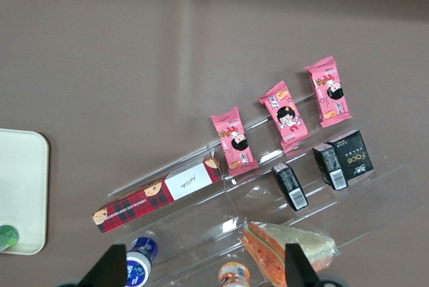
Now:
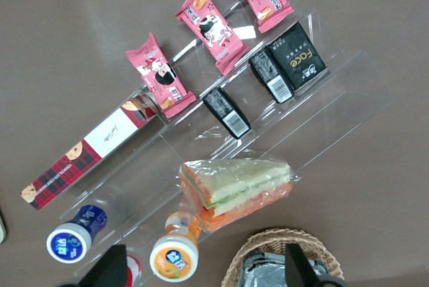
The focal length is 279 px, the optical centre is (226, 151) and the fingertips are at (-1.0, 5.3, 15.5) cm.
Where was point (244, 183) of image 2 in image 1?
[309, 253]
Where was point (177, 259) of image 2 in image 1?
out of view
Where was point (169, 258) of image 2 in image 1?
out of view
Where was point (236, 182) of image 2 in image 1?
[304, 250]
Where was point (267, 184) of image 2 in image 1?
[320, 255]
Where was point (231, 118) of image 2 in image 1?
[295, 194]
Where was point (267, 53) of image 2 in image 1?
[334, 150]
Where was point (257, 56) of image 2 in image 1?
[326, 151]
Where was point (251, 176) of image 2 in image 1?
[313, 246]
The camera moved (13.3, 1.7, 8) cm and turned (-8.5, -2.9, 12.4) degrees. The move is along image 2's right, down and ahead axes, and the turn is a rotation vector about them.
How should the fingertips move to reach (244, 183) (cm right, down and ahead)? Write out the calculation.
In image 1: (309, 253)
Lens distortion: small
Corrected for the turn = (309, 253) rotated by (8.5, 2.9, -12.4) degrees = (336, 189)
Disparity in x = 336 - 244 = 92 px
Pixels from centre = 336 - 226 = 110 px
Depth = (focal length * move right - pixels from centre * move ahead) / disparity = (279 * 13.3 - 110 * 8) / 92 = (3710.7 - 880) / 92 = 2830.7 / 92 = 30.8 cm
Right of the camera = (x - centre x) * depth / focal length = (244 - 226) * 30.8 / 279 = 2.0 cm
Down from the camera = (y - centre y) * depth / focal length = (183 - 151) * 30.8 / 279 = 3.5 cm
Offset = (right, down, depth) - fingertips = (2.0, 3.5, 30.8) - (-1.0, 5.3, 15.5) = (3.0, -1.8, 15.3) cm
Between the fingers? no
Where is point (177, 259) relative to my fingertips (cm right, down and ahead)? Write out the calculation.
In image 1: out of view, so can't triangulate
Depth: about 31.6 cm
Right of the camera = (x - centre x) * depth / focal length = (177 - 226) * 31.6 / 279 = -5.5 cm
Down from the camera = (y - centre y) * depth / focal length = (259 - 151) * 31.6 / 279 = 12.2 cm
Offset = (right, down, depth) - fingertips = (-5.5, 12.2, 31.6) - (-1.0, 5.3, 15.5) = (-4.5, 6.9, 16.1) cm
Between the fingers? no
